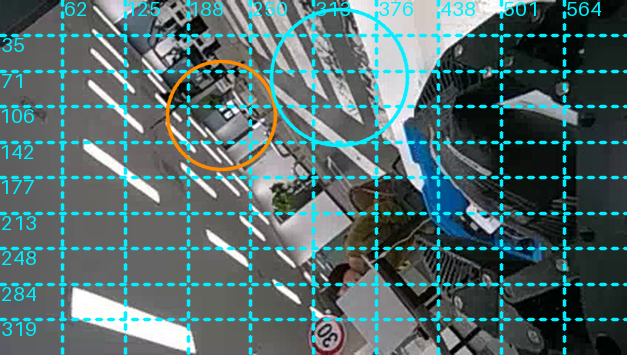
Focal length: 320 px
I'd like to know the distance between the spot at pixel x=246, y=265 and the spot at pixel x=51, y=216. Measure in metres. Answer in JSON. {"answer_m": 3.80}
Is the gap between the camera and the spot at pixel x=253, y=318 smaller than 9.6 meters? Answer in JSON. {"answer": true}
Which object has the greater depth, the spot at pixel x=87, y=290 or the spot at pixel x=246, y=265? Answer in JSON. {"answer": "spot at pixel x=246, y=265"}
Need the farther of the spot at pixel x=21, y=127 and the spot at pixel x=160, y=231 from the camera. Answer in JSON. {"answer": "spot at pixel x=160, y=231"}
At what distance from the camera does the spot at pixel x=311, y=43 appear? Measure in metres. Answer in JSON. {"answer_m": 3.14}
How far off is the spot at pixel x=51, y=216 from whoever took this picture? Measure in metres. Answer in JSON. {"answer_m": 2.68}
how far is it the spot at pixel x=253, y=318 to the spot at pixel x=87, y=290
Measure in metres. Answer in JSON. {"answer_m": 2.86}
